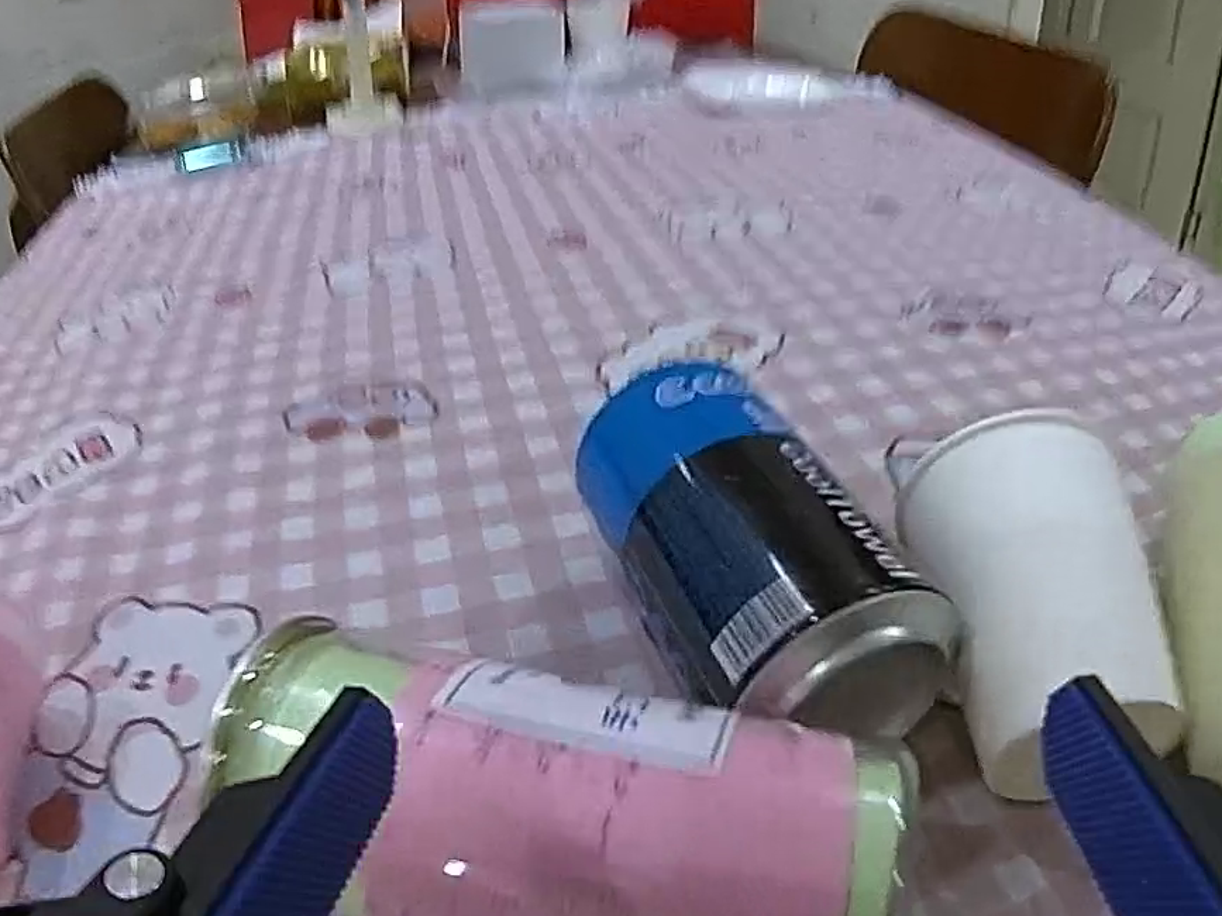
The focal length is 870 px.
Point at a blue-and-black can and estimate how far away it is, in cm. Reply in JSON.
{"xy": [781, 602], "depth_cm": 18.4}
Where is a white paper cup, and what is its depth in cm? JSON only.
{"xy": [1016, 519], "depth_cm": 21.1}
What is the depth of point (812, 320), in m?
0.422
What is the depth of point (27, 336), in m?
0.398
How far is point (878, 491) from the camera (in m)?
0.314
